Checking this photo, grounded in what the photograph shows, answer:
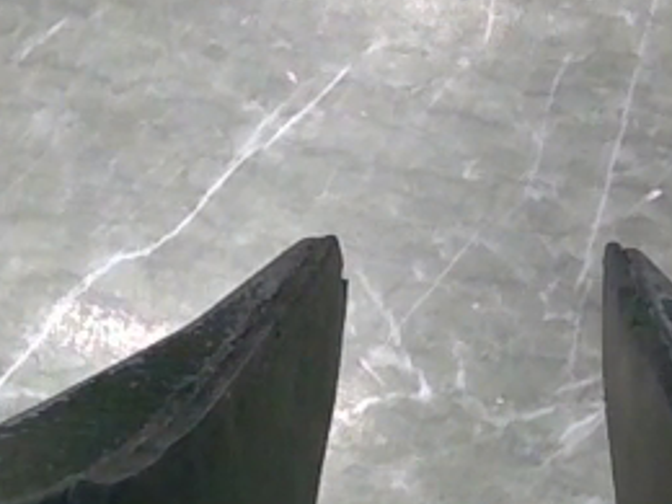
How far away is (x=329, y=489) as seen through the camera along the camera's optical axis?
0.362 meters

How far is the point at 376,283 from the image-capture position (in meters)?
0.349

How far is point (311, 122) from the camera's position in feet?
1.129

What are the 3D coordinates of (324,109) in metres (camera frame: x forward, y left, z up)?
(0.343, 0.003, 0.044)

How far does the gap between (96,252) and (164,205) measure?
0.026 metres

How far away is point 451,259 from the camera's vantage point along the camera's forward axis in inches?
13.55

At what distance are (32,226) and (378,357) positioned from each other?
0.114m

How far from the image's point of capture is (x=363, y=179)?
34.4cm

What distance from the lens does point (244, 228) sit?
35.3 centimetres

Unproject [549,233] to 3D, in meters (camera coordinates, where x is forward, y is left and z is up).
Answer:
(0.338, -0.066, 0.006)

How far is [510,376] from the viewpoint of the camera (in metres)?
0.347

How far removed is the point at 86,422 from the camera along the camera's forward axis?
0.090m

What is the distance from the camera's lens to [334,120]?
343 mm

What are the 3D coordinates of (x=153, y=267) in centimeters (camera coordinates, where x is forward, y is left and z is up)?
(35.9, 5.4, -0.4)

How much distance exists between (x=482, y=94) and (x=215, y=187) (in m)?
0.086

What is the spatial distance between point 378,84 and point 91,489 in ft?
0.909

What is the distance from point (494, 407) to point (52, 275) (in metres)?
0.142

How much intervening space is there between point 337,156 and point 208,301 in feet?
0.198
